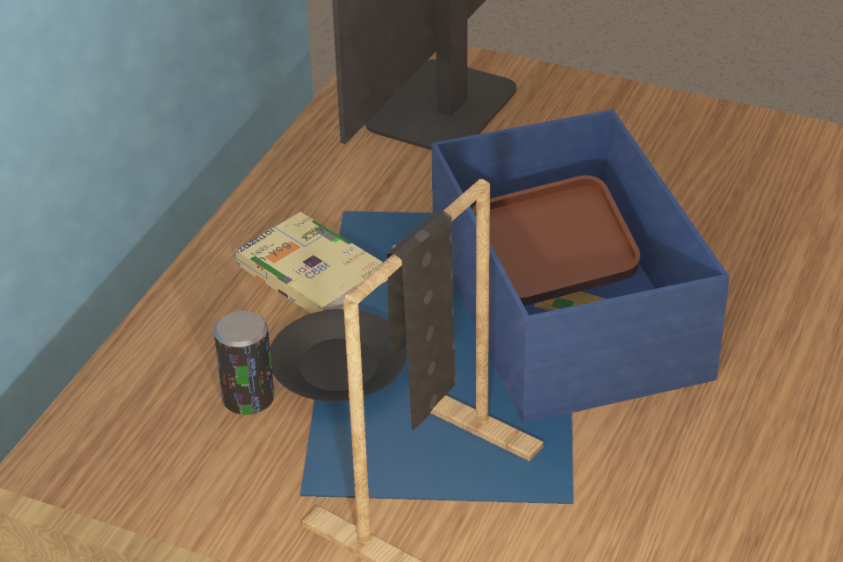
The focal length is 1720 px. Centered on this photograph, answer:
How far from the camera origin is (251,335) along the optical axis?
2082 mm

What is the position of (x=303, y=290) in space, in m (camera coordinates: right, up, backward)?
(-0.157, -0.012, -2.295)

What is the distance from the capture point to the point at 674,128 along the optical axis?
2.620 metres

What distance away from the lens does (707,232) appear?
95.32 inches

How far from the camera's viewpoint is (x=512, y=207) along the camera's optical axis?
231.2 centimetres

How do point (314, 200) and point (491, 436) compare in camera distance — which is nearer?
point (491, 436)

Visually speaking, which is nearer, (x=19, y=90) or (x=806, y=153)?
(x=19, y=90)

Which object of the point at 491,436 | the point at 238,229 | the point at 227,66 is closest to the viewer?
the point at 491,436

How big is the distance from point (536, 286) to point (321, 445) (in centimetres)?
35.3

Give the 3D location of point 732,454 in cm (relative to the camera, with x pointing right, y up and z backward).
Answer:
(37.7, -21.0, -208.4)

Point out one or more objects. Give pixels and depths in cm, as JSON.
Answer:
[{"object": "book", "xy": [306, 262], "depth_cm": 233.9}, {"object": "monitor", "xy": [392, 56], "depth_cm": 245.4}]

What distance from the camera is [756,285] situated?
232.9cm

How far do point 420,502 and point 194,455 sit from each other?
0.288 metres

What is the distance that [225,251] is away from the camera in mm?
2407

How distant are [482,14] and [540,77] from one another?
185.9 cm

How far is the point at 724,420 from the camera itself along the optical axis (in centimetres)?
213.0

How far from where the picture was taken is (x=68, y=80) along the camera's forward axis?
89.60 inches

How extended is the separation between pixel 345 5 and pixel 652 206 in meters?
0.485
